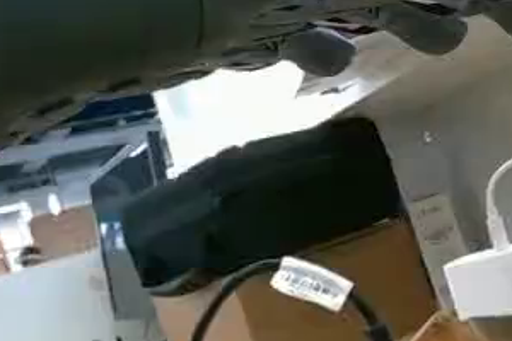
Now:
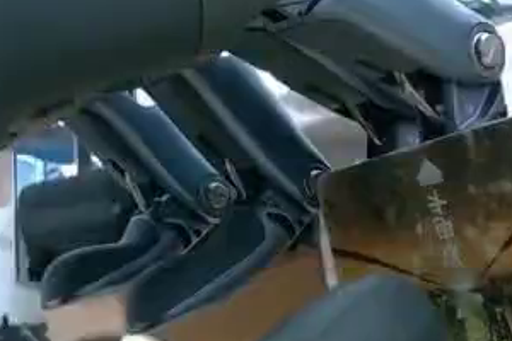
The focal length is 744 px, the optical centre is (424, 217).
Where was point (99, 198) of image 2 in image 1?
[199, 195]
